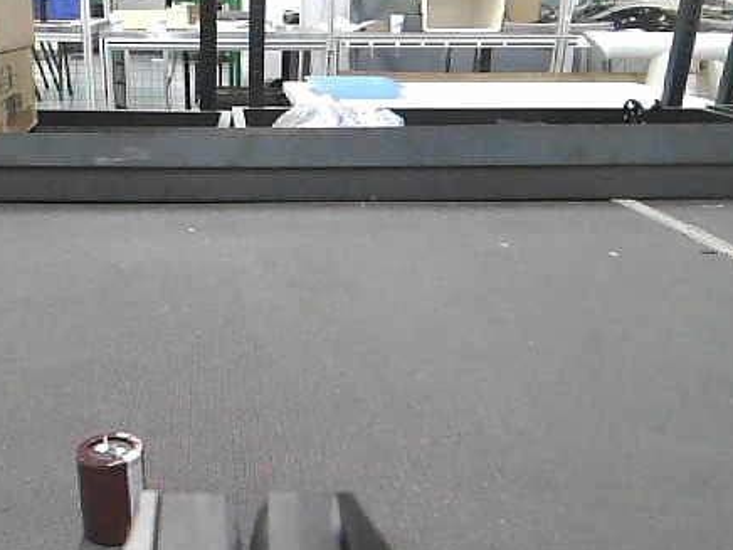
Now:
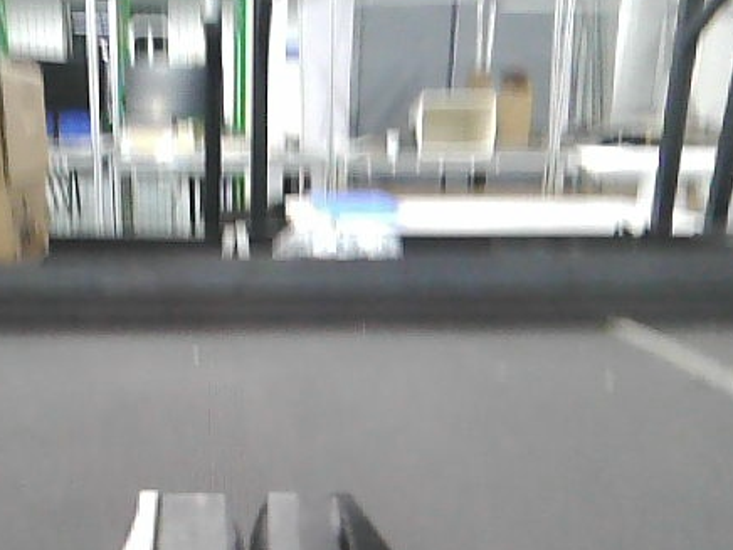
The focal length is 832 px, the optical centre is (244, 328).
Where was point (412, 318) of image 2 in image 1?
[414, 194]
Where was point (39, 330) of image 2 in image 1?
[30, 203]
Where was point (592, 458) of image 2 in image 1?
[594, 326]
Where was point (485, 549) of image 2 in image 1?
[483, 410]
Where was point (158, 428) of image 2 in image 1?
[154, 297]
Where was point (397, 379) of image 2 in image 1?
[397, 252]
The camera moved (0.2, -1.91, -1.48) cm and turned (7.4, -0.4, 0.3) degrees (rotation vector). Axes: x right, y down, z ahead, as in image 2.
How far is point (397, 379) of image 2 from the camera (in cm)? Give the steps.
Same point in image 1: (397, 252)
Lens distortion: small
Without the rotation = (397, 252) rotated by (-7.4, 0.4, -0.3) degrees = (402, 359)
Parallax in y = 359 - 379 = -20 px
Pixels from centre = 359 - 328 = 31 px
Depth = (focal length × move down - pixels from centre × move ahead) / parallax = (832 × (-1.91) - 31 × (-1.48)) / (-20) = (-1589.12 - (-45.88)) / (-20) = -1543.24 / (-20) = 77.2 cm
